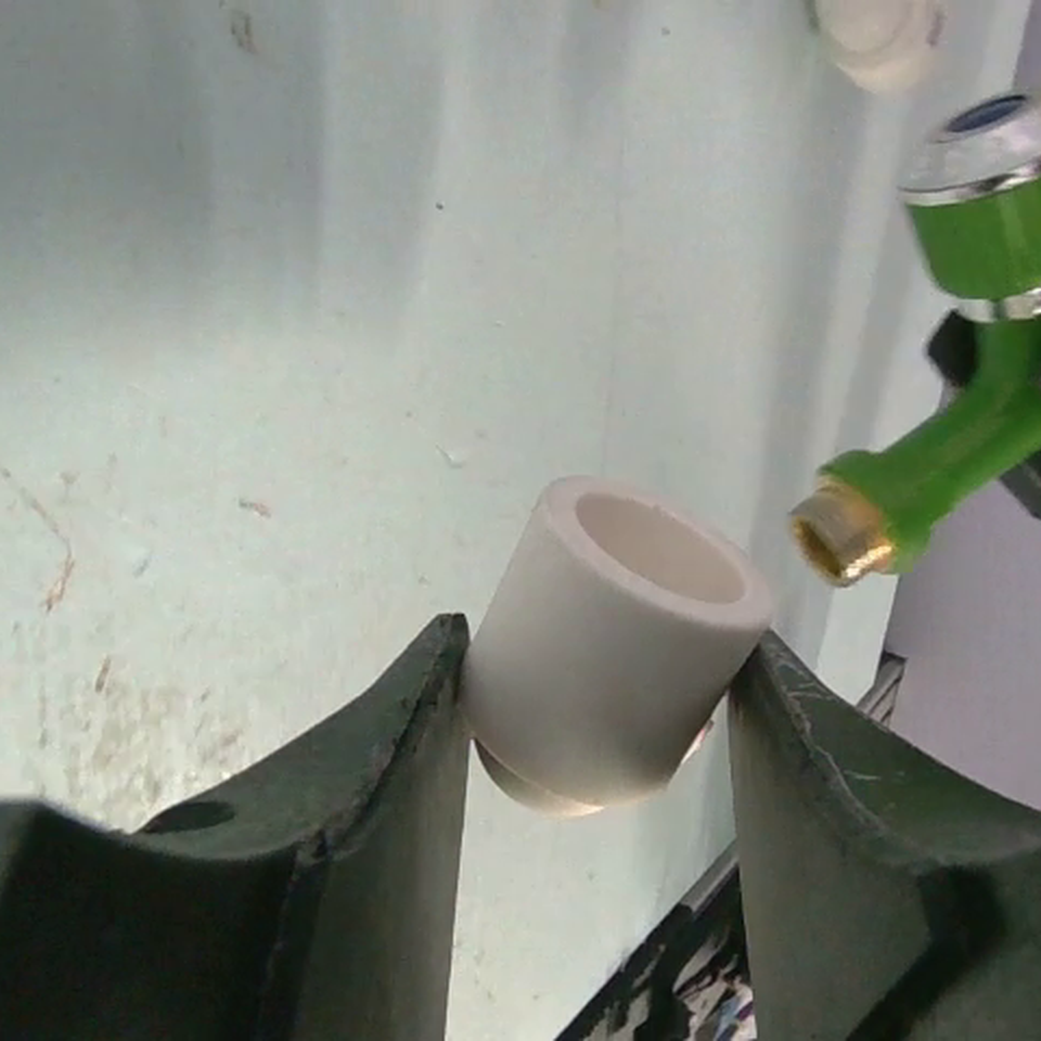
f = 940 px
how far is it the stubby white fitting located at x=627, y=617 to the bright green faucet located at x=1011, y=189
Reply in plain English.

The straight-line distance between the stubby white fitting located at x=627, y=617 and the bright green faucet located at x=1011, y=189 is 0.118 meters.

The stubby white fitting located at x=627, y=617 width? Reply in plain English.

From the image, the width of the stubby white fitting located at x=627, y=617 is estimated at 0.033 meters.

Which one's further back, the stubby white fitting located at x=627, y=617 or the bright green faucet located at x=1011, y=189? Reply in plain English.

Comparing the stubby white fitting located at x=627, y=617 with the bright green faucet located at x=1011, y=189, the object at greater depth is the bright green faucet.

